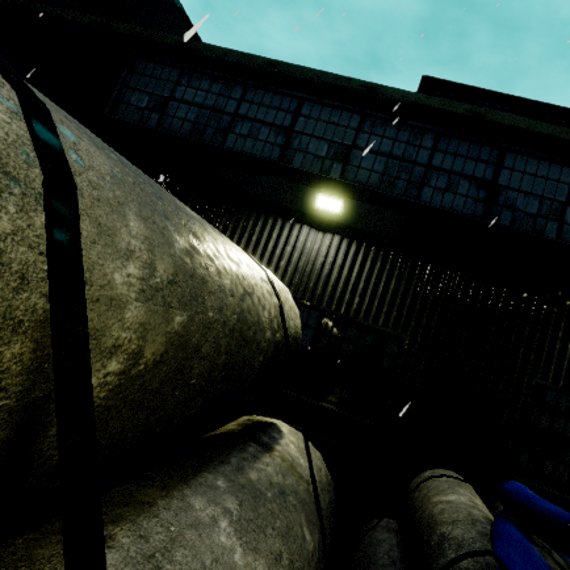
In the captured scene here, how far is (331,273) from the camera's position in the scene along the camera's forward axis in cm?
720

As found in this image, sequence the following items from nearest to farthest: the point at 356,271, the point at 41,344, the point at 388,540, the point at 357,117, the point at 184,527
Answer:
the point at 41,344 < the point at 184,527 < the point at 388,540 < the point at 356,271 < the point at 357,117

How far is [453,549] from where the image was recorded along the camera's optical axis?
3798 mm

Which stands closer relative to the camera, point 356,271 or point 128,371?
point 128,371

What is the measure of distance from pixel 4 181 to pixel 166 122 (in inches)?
318

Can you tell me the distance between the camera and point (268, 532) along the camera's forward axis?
9.58 ft

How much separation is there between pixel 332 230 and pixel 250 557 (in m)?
5.49

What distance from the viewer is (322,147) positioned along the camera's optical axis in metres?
7.76

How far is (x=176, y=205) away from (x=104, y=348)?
1.25 metres

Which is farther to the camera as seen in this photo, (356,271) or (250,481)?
(356,271)

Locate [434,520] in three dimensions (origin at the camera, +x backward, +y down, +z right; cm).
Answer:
(-456, 254, 163)

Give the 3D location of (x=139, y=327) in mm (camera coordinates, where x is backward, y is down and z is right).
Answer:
(-1819, 167, -585)

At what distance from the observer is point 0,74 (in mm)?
1446

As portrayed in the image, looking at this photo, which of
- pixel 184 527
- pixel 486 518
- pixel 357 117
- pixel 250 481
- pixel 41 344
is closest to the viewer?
pixel 41 344

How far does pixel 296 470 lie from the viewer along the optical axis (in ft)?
13.7

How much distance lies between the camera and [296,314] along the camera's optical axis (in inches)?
209

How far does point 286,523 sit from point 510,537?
202cm

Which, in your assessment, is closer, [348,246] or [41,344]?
[41,344]

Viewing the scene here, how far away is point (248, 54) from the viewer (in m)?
8.06

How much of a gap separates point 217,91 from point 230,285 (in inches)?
268

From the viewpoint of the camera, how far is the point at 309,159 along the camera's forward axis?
778cm

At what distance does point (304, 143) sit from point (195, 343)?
632cm

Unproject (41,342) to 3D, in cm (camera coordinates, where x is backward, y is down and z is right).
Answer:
(-133, 16, -70)
